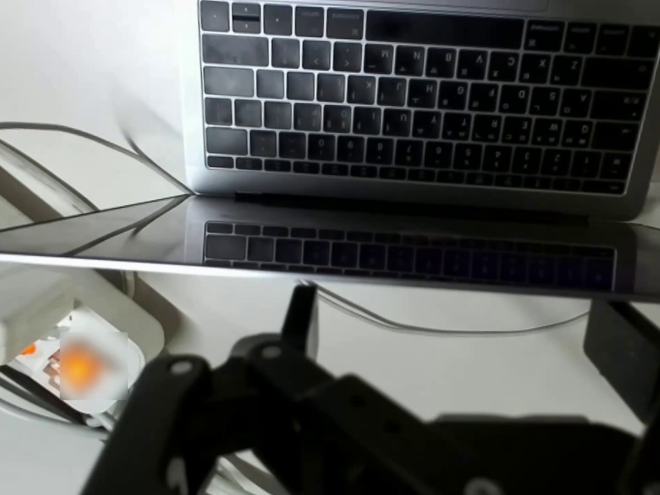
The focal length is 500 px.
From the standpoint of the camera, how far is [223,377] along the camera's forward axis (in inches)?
4.48

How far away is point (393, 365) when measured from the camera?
15.53 inches

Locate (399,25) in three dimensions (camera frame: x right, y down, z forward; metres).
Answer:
(0.042, -0.134, 0.303)

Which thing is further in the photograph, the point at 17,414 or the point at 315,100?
the point at 17,414

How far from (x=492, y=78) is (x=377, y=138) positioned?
0.080 m

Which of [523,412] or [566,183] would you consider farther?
[523,412]

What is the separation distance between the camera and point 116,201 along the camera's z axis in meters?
0.367

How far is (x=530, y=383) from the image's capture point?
0.388 m

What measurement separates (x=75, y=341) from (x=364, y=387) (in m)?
0.314

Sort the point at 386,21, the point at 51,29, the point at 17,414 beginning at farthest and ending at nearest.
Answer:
the point at 17,414 > the point at 51,29 > the point at 386,21

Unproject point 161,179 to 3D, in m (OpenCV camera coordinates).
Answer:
(-0.116, -0.047, 0.358)

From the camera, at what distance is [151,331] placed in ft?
1.226

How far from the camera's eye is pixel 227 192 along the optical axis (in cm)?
34.9

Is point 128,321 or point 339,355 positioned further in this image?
point 339,355

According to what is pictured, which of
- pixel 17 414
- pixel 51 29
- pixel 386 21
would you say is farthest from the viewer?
pixel 17 414

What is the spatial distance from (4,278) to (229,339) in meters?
0.154

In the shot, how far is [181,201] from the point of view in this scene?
32.4 cm

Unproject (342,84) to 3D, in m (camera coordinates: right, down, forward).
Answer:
(0.008, -0.103, 0.317)

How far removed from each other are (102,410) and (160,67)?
0.239m

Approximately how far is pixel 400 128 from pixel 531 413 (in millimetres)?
254

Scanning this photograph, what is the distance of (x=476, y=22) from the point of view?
0.977 feet

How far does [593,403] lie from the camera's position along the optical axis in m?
0.390

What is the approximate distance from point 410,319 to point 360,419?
300mm
